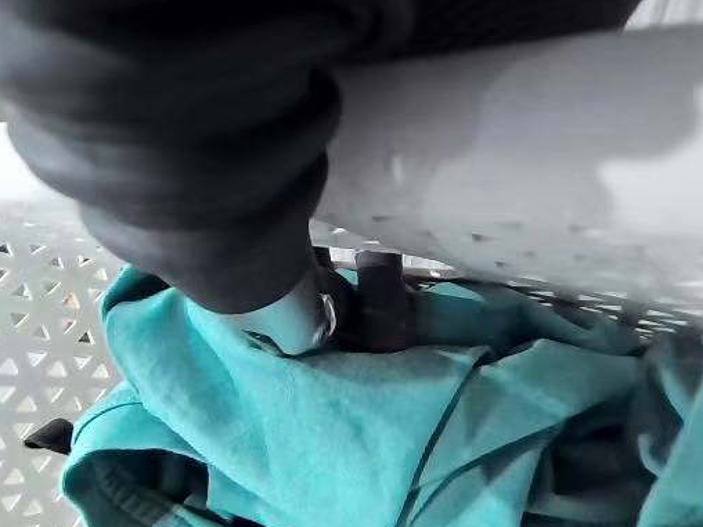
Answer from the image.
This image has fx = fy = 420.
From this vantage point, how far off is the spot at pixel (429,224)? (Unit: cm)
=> Close to 6.7 cm.
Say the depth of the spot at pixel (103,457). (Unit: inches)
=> Approximately 5.5 in.
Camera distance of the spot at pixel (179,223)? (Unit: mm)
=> That's 53 mm.
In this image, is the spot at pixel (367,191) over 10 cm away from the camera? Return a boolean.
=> false
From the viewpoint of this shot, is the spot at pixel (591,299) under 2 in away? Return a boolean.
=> false
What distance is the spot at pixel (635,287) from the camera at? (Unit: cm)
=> Its depth is about 7.3 cm.
